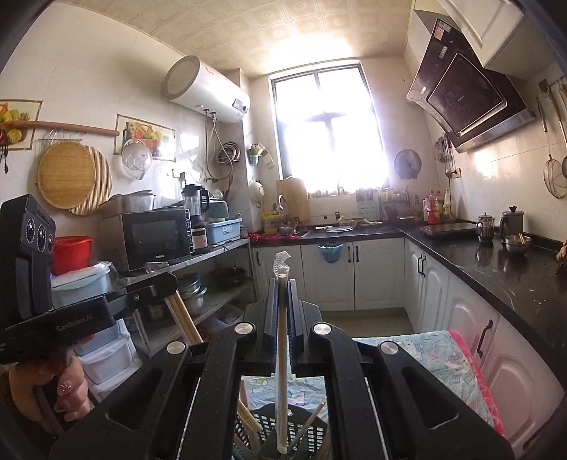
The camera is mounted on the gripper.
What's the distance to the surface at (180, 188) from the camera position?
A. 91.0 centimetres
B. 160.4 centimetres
B
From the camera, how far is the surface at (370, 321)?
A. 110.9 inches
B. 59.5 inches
B
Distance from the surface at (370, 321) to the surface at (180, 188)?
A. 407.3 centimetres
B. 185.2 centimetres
B
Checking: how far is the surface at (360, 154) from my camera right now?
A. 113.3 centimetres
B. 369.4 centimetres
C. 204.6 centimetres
C
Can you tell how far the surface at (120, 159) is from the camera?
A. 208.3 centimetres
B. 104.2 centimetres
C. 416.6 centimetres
B
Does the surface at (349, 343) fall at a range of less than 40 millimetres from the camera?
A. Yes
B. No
B
